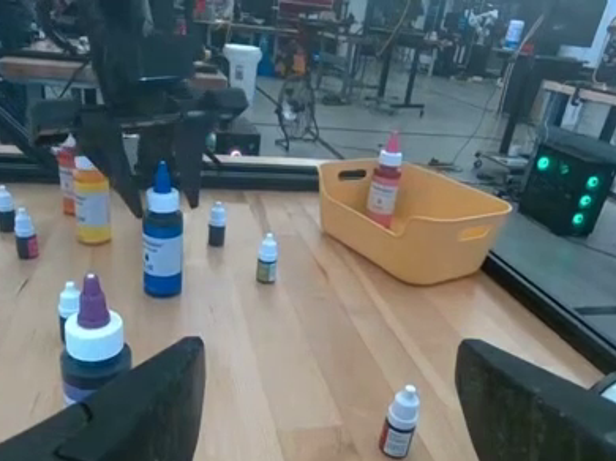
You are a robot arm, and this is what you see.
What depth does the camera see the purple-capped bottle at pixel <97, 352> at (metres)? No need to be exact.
0.24 metres.

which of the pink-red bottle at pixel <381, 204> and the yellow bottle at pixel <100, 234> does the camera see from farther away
The pink-red bottle.

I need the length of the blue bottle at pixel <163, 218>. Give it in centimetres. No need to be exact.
11 centimetres.

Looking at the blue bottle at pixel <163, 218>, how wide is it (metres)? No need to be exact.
0.03 metres.

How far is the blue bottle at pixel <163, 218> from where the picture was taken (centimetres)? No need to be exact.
42 centimetres.

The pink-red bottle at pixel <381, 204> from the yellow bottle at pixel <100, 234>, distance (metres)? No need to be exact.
0.32 metres.

